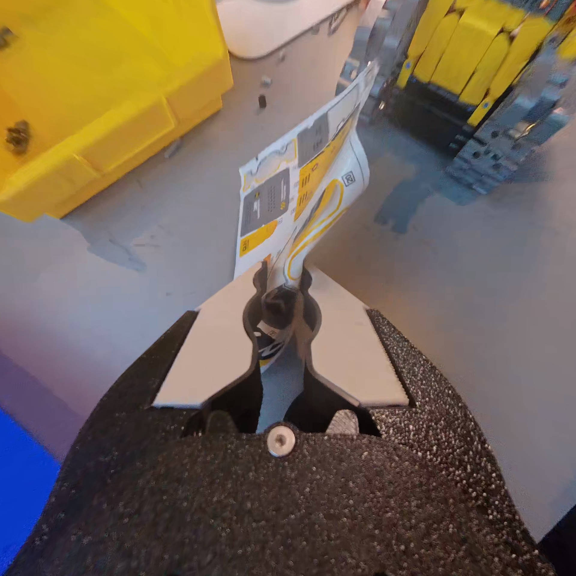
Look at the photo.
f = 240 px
Query: Which lies at the greater depth: point (565, 501) or point (141, 182)?
Result: Point (141, 182)
Query: Which lies at the greater depth: point (531, 16) or point (7, 129)?
Result: Point (7, 129)
Query: Give me the range from the camera to point (266, 392). Use mm.
Result: Approximately 173 mm
Query: What's the distance to point (407, 253) from the camera position (mm)?
Result: Approximately 197 mm
Query: need distance point (407, 253) to point (266, 392)
Use mm.
Result: Approximately 155 mm
Query: From this vantage point, how far off is point (460, 308) (mm)?
Result: Approximately 184 mm
